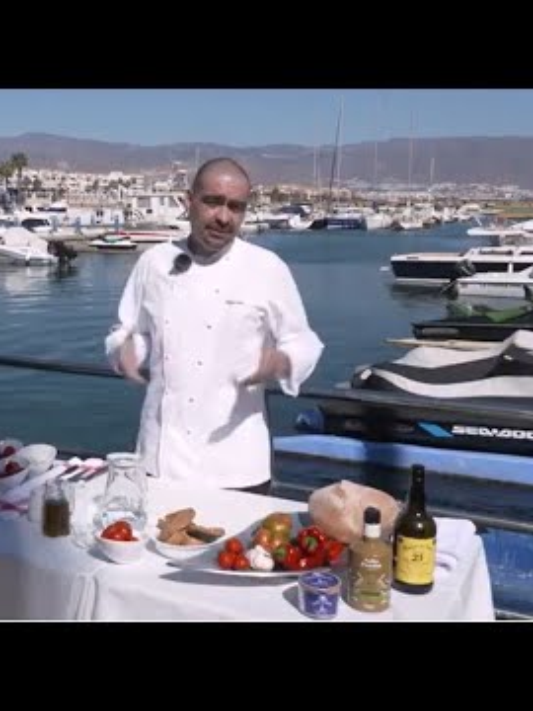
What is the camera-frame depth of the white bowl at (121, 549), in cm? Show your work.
Opposite edges: (95, 547), (146, 550)
Actual span parallel to the image plane ≈ 12.8 cm
Apparent span = √((146 − 95)² + (550 − 547)²) = 51 px
Focal length ≈ 850 px
Depth = focal length × actual span / apparent span = 850 × 12.8 / 51 = 213.3 cm
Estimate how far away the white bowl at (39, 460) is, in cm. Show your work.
Opposite edges: (15, 454), (57, 454)
Actual span parallel to the image plane ≈ 14.4 cm
Apparent span = 57 − 15 = 42 px
Depth = focal length × actual span / apparent span = 850 × 14.4 / 42 = 291.4 cm
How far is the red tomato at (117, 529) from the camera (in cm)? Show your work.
Opposite edges: (100, 537), (134, 537)
Actual span parallel to the image plane ≈ 8.7 cm
Apparent span = 134 − 100 = 34 px
Depth = focal length × actual span / apparent span = 850 × 8.7 / 34 = 217.5 cm
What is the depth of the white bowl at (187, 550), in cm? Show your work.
Opposite edges: (154, 546), (211, 549)
Actual span parallel to the image plane ≈ 14.6 cm
Apparent span = √((211 − 154)² + (549 − 546)²) = 57 px
Depth = focal length × actual span / apparent span = 850 × 14.6 / 57 = 217.7 cm
